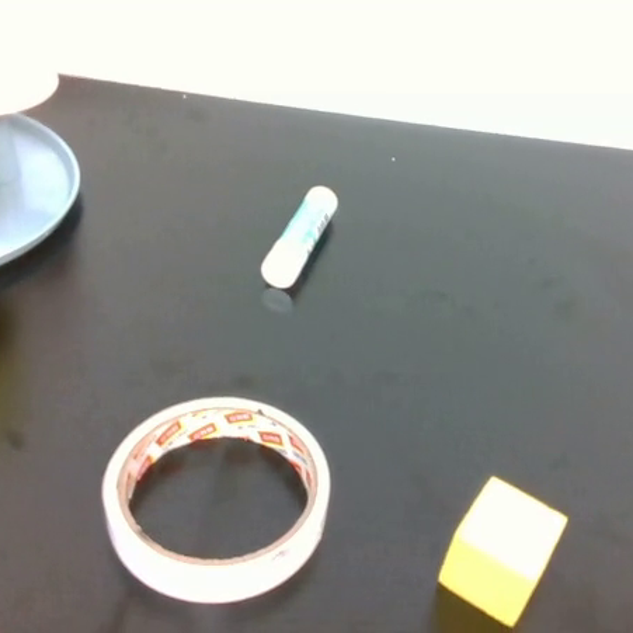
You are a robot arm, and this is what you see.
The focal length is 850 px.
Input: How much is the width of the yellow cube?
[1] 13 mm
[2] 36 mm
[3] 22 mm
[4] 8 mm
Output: 2
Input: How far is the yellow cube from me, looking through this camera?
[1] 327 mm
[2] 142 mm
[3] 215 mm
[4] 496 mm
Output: 1
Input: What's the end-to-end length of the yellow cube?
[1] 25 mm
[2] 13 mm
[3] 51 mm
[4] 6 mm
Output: 3
